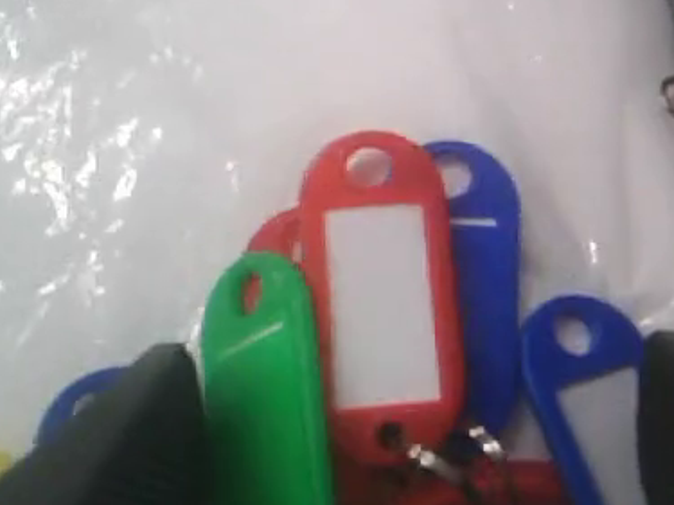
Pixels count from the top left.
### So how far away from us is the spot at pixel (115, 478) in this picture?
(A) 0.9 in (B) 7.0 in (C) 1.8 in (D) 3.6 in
(D)

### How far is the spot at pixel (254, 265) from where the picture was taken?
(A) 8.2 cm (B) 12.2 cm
(B)

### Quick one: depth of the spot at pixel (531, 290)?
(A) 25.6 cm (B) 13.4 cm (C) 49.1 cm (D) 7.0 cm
(B)

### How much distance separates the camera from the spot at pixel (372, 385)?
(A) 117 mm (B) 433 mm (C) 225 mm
(A)

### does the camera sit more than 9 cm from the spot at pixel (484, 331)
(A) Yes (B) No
(A)

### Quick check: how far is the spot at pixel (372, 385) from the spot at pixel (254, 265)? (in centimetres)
2.3 cm

